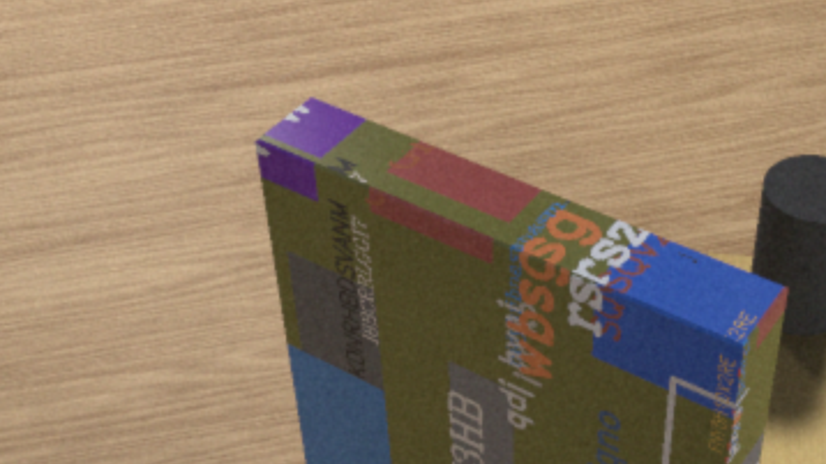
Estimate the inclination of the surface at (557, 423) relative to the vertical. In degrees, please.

0

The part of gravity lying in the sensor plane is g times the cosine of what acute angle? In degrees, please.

41

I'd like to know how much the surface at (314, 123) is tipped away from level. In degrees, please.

0

